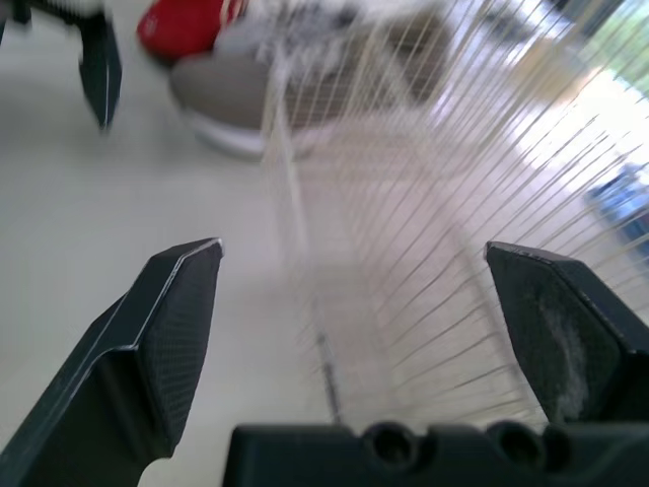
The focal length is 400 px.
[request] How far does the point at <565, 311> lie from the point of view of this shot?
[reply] It's roughly 70 millimeters from the lens.
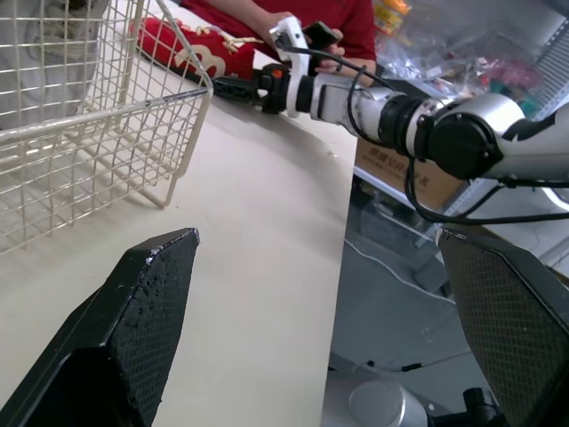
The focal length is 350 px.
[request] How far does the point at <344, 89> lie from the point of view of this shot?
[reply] It's roughly 406 millimeters from the lens.
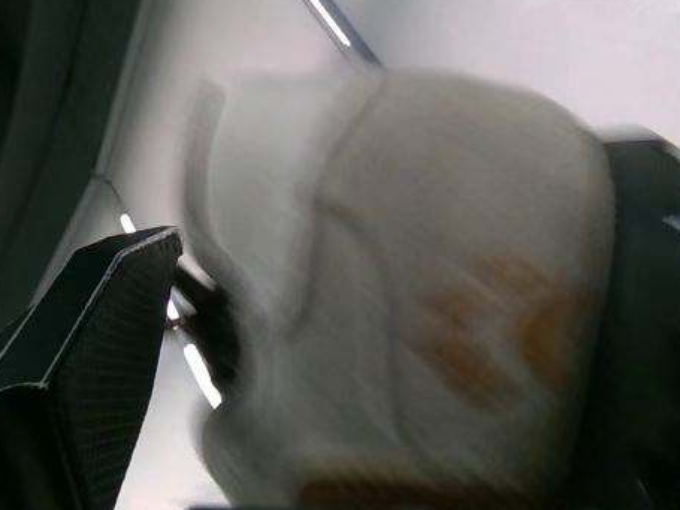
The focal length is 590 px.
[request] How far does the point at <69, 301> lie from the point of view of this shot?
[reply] It's roughly 73 millimeters from the lens.
